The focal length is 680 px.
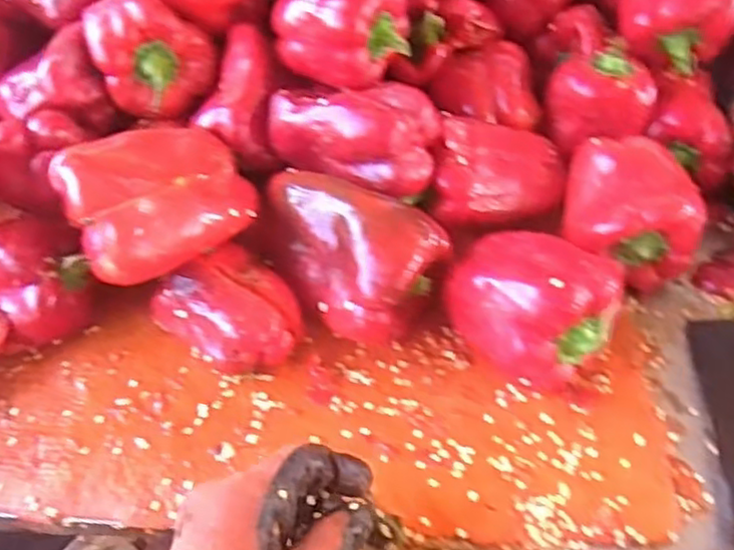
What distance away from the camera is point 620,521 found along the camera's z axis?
1.171 ft

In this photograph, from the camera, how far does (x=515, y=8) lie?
1.760ft

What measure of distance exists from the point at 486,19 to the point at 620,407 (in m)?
0.300

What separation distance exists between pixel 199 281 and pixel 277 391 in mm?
81

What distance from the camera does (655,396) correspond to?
16.23 inches

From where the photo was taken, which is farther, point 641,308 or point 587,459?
point 641,308

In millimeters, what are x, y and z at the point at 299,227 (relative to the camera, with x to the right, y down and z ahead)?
(-43, -30, 425)

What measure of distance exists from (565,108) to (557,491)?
0.266 metres

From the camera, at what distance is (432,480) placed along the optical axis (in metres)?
0.371

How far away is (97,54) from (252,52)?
0.103 m

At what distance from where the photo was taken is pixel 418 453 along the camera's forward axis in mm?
382

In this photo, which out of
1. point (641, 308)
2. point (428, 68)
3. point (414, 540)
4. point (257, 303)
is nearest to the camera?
point (414, 540)

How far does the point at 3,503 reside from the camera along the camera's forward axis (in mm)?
368

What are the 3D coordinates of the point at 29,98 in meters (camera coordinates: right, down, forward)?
(-0.231, -0.121, 0.461)

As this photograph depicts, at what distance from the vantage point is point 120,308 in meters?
0.457

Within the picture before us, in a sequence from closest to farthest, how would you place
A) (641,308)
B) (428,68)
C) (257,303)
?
(257,303) < (641,308) < (428,68)

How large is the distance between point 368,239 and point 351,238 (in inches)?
0.43

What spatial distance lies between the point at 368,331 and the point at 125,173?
168mm

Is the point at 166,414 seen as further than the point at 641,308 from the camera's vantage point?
No

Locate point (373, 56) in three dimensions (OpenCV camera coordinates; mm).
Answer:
(4, -148, 459)

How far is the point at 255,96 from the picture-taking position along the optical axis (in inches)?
17.78

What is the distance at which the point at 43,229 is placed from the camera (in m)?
0.430
